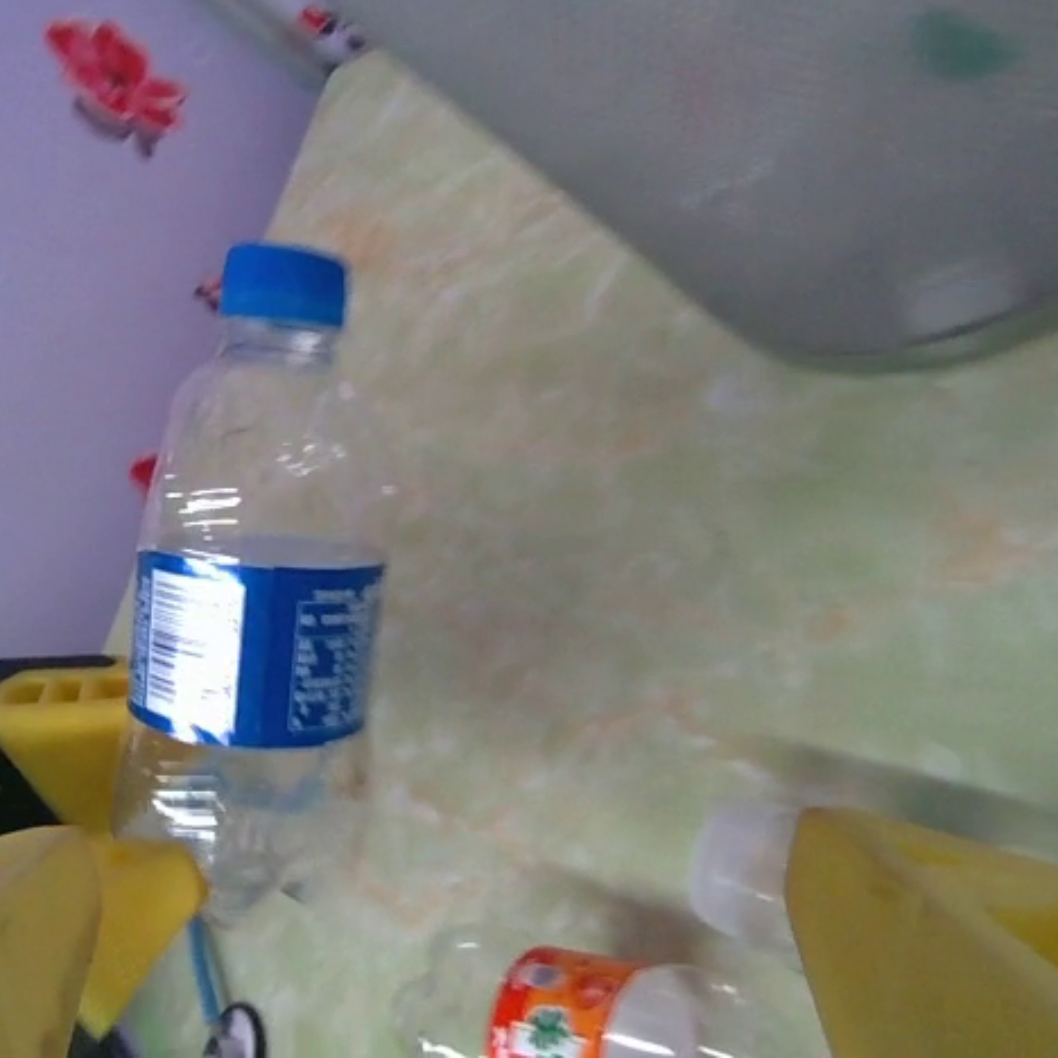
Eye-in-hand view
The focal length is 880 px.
<question>Would the test x < width / 2 evaluate to true for the bottle @ (261, 550)?</question>
<answer>yes</answer>
<question>On which side should I place a label so it stays clear of the bottle @ (261, 550), right or left?</question>
<answer>right</answer>
<question>Which half of the picture would contain the blue cap @ (279, 283), left or right, after a flip that keeps the left and right edges where they are?</question>
<answer>left</answer>
